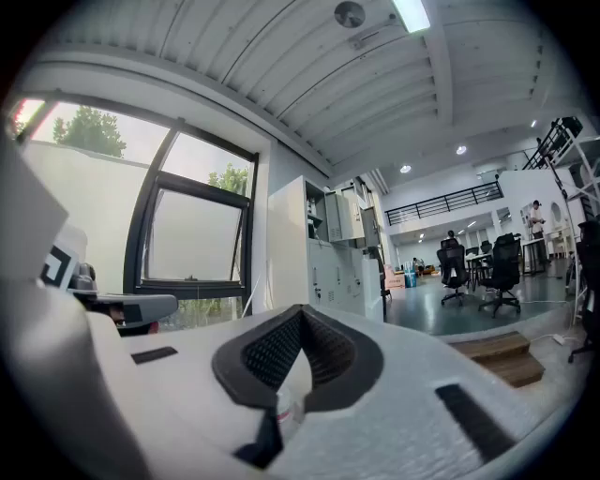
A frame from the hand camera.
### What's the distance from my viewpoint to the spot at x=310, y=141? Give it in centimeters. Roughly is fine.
177 cm

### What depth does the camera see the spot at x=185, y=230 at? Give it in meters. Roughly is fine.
1.04 m

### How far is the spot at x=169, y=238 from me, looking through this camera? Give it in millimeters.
930 mm

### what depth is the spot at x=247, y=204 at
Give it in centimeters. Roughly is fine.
136 cm

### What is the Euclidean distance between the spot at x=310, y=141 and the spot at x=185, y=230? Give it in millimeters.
1866 mm

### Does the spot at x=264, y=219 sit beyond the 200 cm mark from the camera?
Nope

